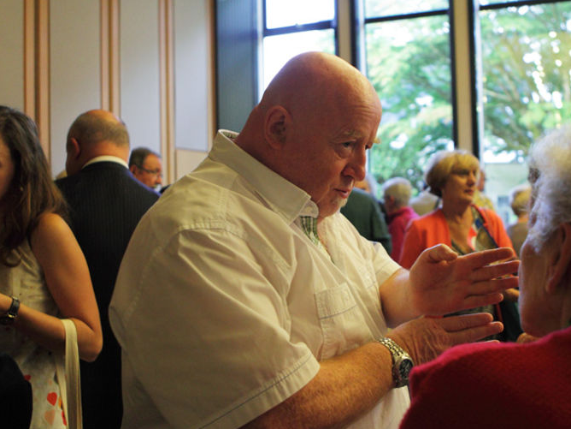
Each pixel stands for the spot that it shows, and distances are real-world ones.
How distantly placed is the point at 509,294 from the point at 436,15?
5.94m

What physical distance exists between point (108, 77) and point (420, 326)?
19.5ft

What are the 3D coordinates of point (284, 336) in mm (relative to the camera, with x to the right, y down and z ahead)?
(-1, 211, 1160)

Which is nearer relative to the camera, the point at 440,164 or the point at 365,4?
the point at 440,164

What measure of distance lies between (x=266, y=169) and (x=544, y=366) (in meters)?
0.72

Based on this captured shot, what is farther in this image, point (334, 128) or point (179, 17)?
point (179, 17)

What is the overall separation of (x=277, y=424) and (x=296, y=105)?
642 millimetres

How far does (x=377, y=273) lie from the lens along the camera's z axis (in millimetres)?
1647

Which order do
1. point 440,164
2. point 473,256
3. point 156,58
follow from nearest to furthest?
point 473,256
point 440,164
point 156,58

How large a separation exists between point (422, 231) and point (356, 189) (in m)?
1.08

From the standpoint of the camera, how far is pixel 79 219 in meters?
2.41

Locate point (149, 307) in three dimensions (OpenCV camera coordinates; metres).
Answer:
(-0.24, 0.17, 1.22)

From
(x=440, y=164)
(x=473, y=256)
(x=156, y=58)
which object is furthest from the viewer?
(x=156, y=58)

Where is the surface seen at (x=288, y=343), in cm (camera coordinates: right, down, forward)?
(1, 22, 116)

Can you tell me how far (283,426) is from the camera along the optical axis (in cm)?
115

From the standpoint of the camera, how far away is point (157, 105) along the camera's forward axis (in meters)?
7.44

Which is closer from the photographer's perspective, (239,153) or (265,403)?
(265,403)

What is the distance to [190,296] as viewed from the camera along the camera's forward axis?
3.86ft

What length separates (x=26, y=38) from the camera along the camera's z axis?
5818 millimetres

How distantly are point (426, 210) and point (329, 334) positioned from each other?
5.04 metres

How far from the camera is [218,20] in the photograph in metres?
8.41

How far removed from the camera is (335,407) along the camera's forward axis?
1.20 meters

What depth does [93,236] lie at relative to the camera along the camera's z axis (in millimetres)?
2394
